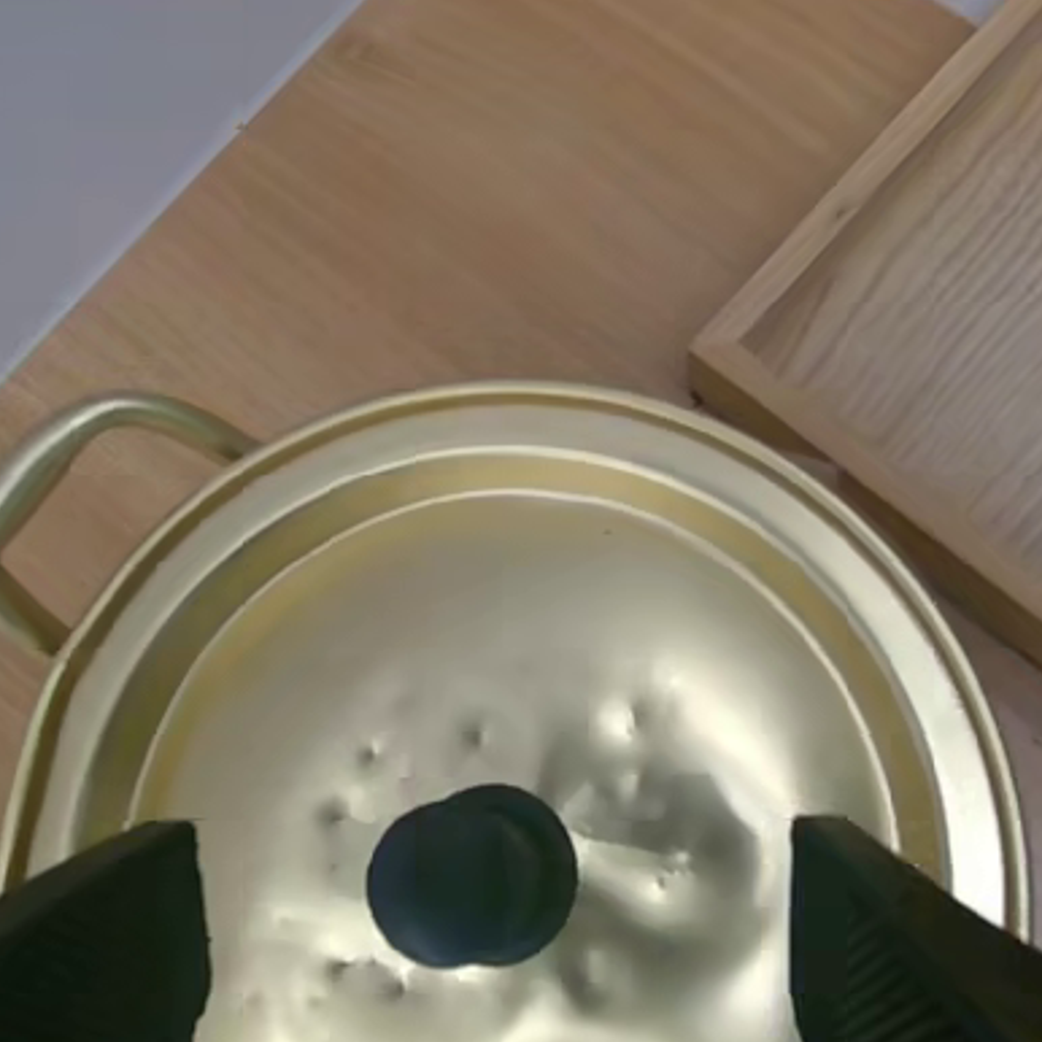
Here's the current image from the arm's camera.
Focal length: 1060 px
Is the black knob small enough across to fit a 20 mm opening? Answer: nope
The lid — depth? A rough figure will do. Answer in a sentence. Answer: The photo places the lid at a depth of 184 mm.
